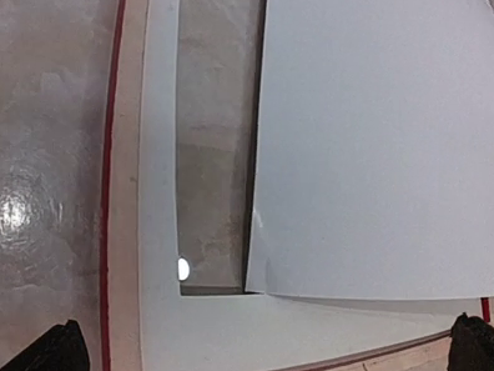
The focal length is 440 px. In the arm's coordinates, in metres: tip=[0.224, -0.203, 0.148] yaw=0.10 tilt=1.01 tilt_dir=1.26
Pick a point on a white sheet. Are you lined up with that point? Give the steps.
White sheet: pixel (411, 185)
Going straight down, the gripper lands at: (127, 334)
Gap right in the picture: about 0.188 m
Gap up in the picture: about 0.098 m
Picture right, in the arm's axes = (cos(yaw), sin(yaw)) = (cos(0.10), sin(0.10)) = (0.995, 0.100)
Picture up, in the arm's axes = (-sin(yaw), cos(yaw)) = (-0.100, 0.995)
Move = gap right * picture right + gap up * picture up = 0.188 * (0.995, 0.100) + 0.098 * (-0.100, 0.995) = (0.177, 0.116) m
New position = tip + move = (0.224, -0.203) + (0.177, 0.116) = (0.401, -0.087) m
Distance to move = sqrt(0.177^2 + 0.116^2) = 0.212 m
Lined up (within 0.02 m)? 0.212 >= 0.02, so no
